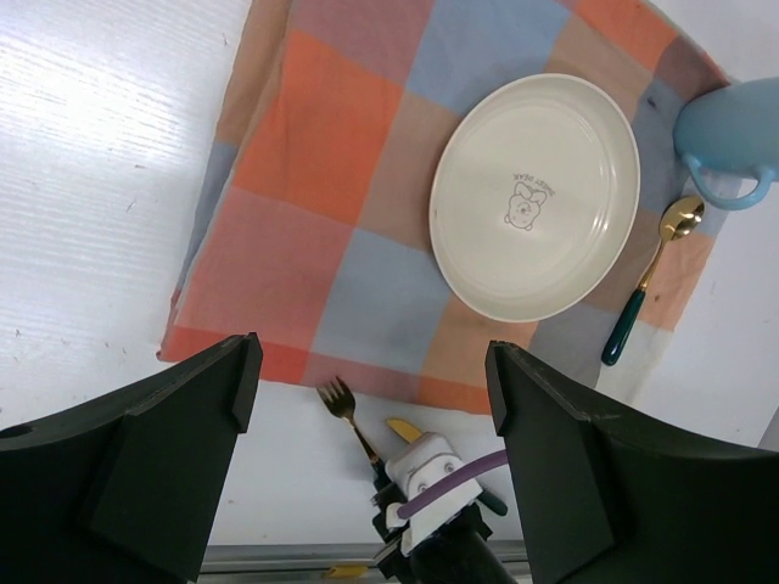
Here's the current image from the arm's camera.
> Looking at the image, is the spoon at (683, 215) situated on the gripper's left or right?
right
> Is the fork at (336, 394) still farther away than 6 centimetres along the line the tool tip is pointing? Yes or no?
yes
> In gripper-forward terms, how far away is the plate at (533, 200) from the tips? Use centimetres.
23.9 centimetres
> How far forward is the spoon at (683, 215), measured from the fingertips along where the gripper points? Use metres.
0.268 metres
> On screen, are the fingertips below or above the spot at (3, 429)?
above
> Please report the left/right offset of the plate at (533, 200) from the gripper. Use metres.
0.126 metres right
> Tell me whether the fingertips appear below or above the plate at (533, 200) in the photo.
below
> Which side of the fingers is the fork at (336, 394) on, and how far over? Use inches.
1.5 inches left
